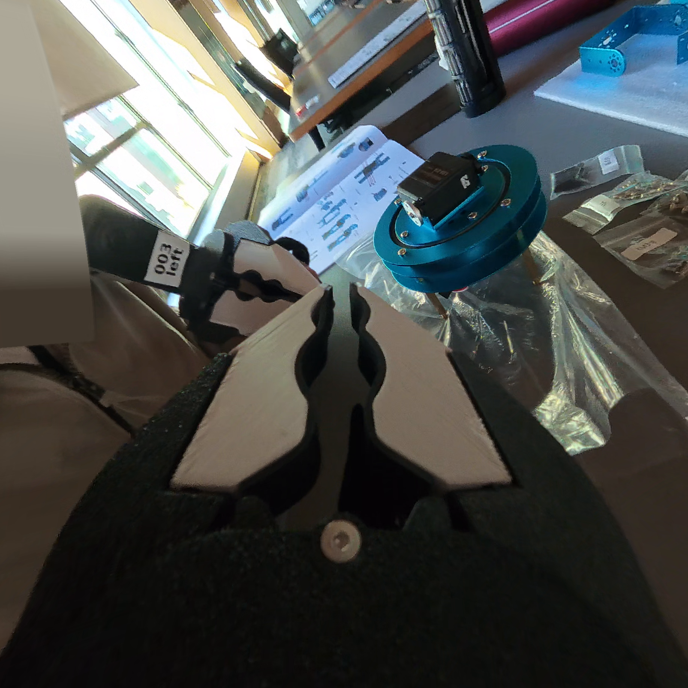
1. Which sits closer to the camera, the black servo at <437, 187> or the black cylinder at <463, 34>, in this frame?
The black servo
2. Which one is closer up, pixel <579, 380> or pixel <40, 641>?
Pixel <40, 641>
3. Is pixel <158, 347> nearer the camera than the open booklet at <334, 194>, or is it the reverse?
Pixel <158, 347>
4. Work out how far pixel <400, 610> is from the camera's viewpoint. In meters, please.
Approx. 0.047 m
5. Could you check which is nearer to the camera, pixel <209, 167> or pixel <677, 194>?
Pixel <677, 194>
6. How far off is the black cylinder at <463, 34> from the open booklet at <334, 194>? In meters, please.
Approx. 0.268 m
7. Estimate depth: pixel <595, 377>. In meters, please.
Approx. 0.197 m
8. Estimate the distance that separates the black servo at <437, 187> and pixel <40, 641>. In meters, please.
Approx. 0.242 m
